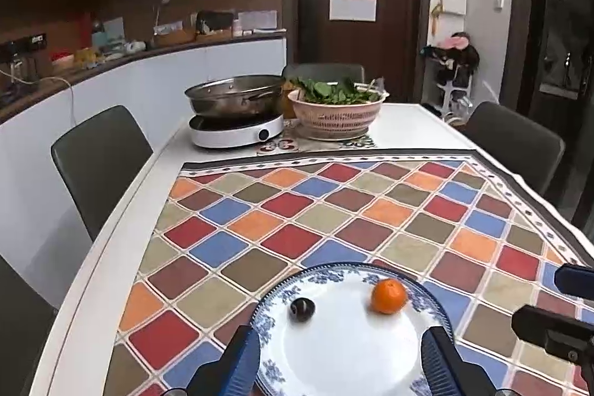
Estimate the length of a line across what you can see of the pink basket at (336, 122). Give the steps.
Real span ≈ 19.7 cm
Edge pixels: (294, 113), (376, 116)
Apparent span = √((376 − 294)² + (116 − 113)²) = 82 px
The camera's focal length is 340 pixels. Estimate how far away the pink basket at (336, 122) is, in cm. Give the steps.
Depth = focal length × real span ÷ apparent span = 340 × 19.7 ÷ 82 = 81.7 cm
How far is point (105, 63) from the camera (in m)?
1.169
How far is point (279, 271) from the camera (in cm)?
43.3
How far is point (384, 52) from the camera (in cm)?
214.0
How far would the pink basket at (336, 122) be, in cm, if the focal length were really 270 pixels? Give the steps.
Depth = focal length × real span ÷ apparent span = 270 × 19.7 ÷ 82 = 64.9 cm
